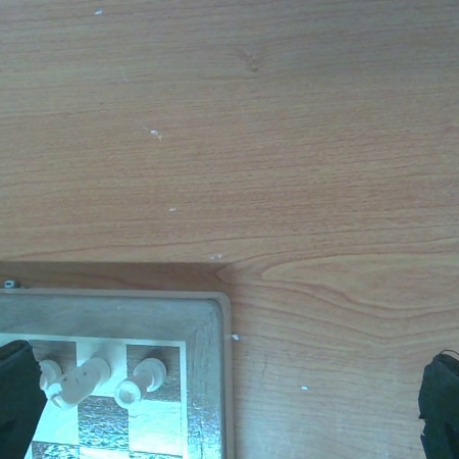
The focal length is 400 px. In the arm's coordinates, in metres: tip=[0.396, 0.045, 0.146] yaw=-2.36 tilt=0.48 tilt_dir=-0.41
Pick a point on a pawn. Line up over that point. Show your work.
Pawn: at (150, 373)
Where the gripper would land: (278, 289)
Offset right in the picture: about -0.063 m
Offset up in the picture: about -0.042 m
Picture right, in the arm's axes = (cos(yaw), sin(yaw)) = (cos(-2.36), sin(-2.36)) = (-0.710, -0.704)
Picture up, in the arm's axes = (-sin(yaw), cos(yaw)) = (0.704, -0.710)
Move = offset right * picture right + offset up * picture up = -0.063 * (-0.710, -0.704) + (-0.042) * (0.704, -0.710) = (0.015, 0.074) m
New position = tip + move = (0.396, 0.045) + (0.015, 0.074) = (0.411, 0.119) m
Distance to move = sqrt(0.015^2 + 0.074^2) = 0.076 m
Already lined up (within 0.02 m)? 0.076 >= 0.02, so no
